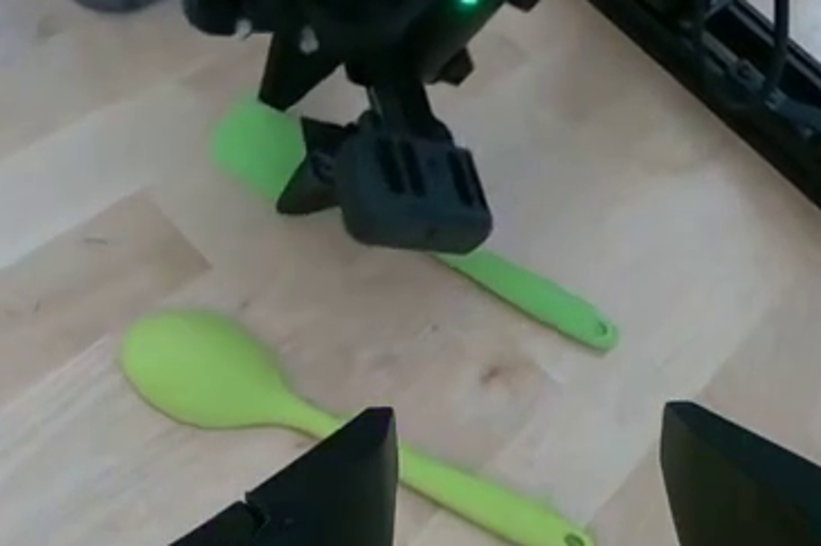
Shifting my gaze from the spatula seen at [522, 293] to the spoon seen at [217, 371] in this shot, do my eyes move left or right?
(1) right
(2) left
(2)
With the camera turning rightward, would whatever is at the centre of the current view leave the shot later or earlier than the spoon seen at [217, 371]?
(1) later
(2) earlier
(1)
